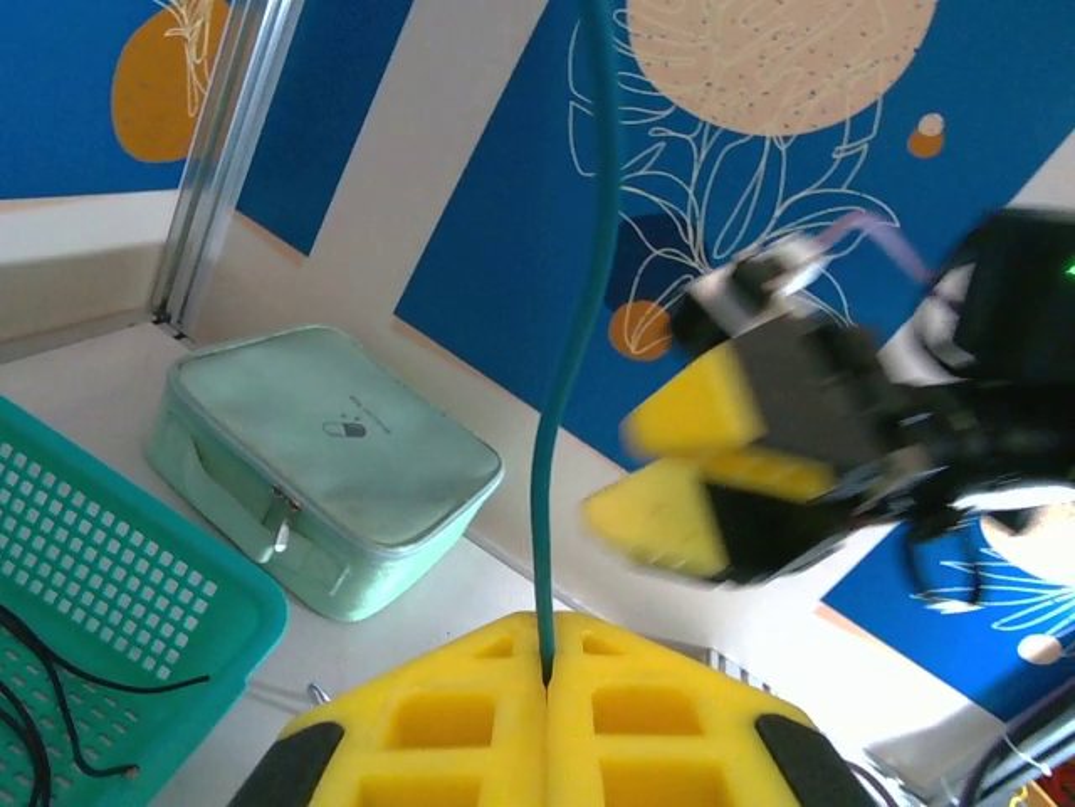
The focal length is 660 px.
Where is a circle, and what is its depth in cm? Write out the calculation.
Pixel: (770, 68)
Opposite edges: (640, 68), (906, 68)
Size in the image = 906 − 640 = 266 px
Actual size ≈ 21.1 cm
Distance = focal length × actual size / size in the image = 660 × 21.1 / 266 = 52.4 cm
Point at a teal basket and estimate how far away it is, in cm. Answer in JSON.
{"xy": [136, 596], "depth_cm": 39.4}
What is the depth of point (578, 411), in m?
0.685
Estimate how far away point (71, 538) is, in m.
0.393
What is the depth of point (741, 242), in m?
0.593
